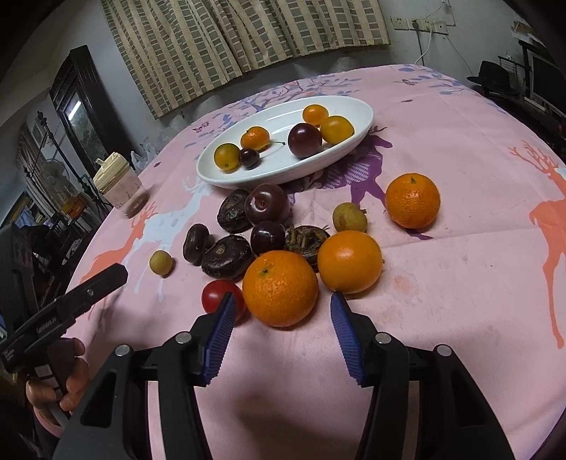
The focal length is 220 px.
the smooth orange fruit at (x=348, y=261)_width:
3.7 cm
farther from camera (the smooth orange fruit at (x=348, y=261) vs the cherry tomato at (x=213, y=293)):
the cherry tomato
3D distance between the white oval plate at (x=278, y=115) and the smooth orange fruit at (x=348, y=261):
34.3 cm
